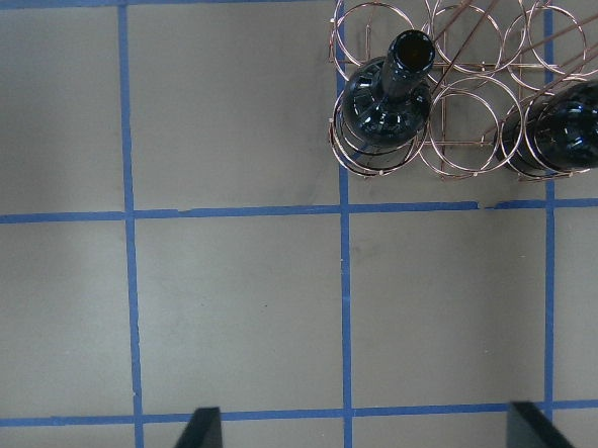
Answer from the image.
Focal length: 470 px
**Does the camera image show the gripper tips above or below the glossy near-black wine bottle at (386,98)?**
Below

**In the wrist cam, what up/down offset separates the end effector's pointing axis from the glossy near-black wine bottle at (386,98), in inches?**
5.7 in up

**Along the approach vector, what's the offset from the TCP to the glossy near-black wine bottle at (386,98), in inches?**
7.6 in

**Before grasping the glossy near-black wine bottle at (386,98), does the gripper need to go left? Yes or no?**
No

